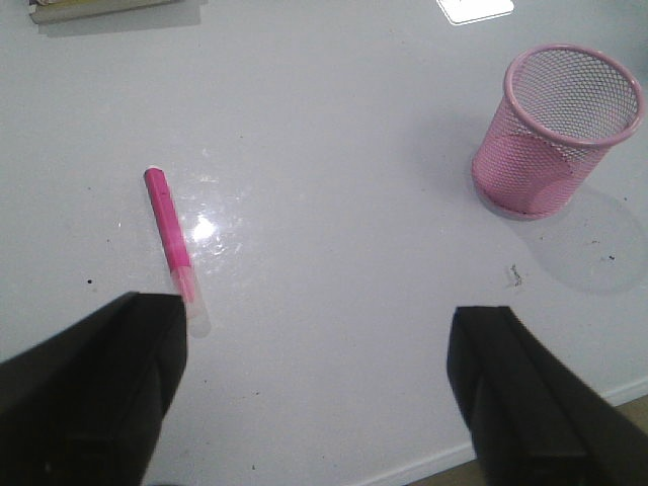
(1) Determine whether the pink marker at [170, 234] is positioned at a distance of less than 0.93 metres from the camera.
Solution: yes
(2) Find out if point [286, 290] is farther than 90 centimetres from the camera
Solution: no
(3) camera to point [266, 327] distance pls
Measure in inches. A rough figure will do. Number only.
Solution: 14
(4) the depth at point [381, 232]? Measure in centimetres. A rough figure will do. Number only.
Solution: 39
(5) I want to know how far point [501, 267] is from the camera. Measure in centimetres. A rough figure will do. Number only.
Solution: 37
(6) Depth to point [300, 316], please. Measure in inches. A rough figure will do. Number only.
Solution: 14
